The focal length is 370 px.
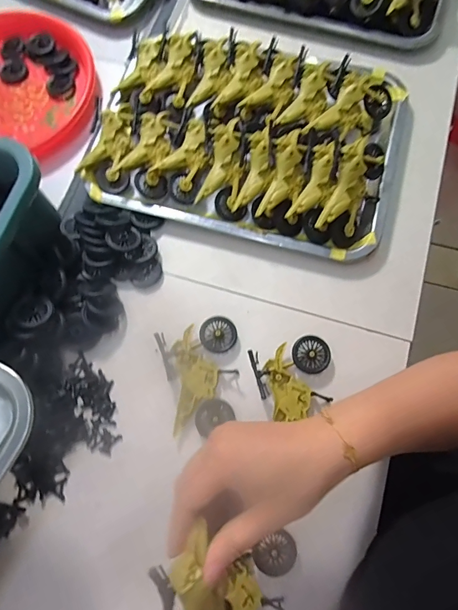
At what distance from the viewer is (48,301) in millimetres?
376

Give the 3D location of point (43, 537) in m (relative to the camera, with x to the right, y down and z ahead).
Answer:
(-0.174, 0.219, 0.349)

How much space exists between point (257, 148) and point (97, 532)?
1.383 feet

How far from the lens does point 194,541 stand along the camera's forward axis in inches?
8.70

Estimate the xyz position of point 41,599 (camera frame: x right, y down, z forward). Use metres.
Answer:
(-0.171, 0.270, 0.339)

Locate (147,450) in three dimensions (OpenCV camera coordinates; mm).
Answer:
(-80, 144, 366)

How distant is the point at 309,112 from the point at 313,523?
1.430 feet

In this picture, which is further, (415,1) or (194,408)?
(415,1)

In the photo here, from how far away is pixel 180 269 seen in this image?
0.420 meters

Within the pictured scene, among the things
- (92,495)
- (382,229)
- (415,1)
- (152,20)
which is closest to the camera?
(92,495)

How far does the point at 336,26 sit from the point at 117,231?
39.6 centimetres

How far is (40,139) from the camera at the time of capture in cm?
47.6

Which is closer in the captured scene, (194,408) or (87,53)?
(194,408)

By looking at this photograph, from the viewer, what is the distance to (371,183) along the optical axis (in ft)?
1.371

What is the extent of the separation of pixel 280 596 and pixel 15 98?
2.100 feet

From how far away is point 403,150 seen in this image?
17.42 inches

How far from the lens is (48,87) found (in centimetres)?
48.2

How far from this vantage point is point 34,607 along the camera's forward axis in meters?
0.337

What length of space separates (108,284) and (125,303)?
2.8cm

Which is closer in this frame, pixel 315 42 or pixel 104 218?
pixel 104 218

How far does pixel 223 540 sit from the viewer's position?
0.713 feet

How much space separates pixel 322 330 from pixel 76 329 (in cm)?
25.4

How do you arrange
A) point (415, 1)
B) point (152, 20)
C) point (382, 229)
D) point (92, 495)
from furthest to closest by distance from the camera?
point (152, 20) → point (415, 1) → point (382, 229) → point (92, 495)
